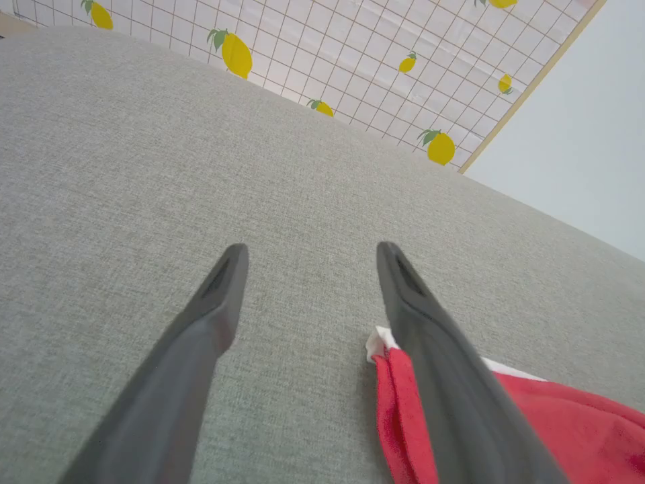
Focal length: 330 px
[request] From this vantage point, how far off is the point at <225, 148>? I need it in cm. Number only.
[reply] 23.9
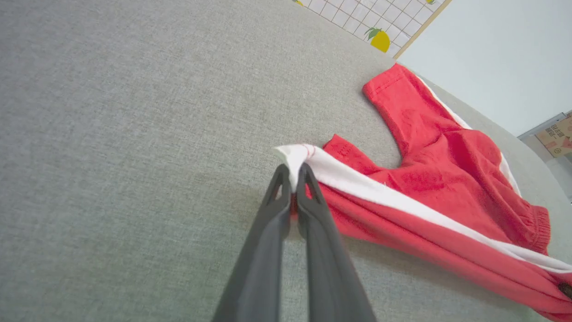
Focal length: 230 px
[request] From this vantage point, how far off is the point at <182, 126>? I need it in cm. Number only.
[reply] 15.6
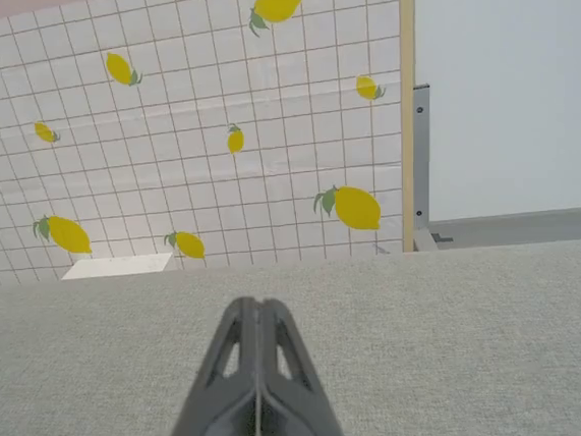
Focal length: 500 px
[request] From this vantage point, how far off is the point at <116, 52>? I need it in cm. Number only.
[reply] 77.7
